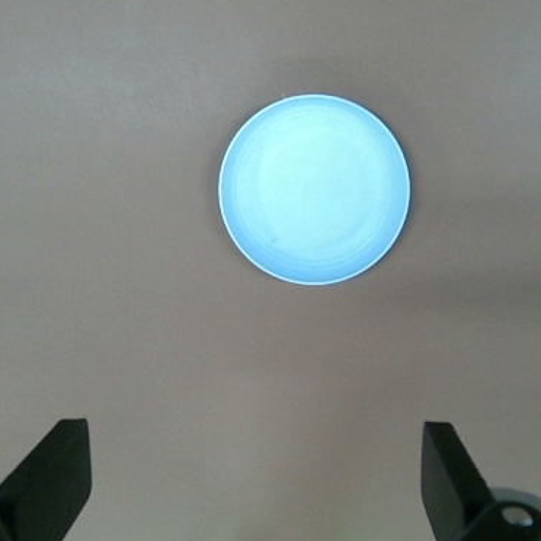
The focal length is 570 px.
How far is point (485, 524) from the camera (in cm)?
10.3
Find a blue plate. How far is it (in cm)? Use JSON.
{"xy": [313, 181], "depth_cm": 60.8}
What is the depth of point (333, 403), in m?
0.665
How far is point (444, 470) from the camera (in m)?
0.126
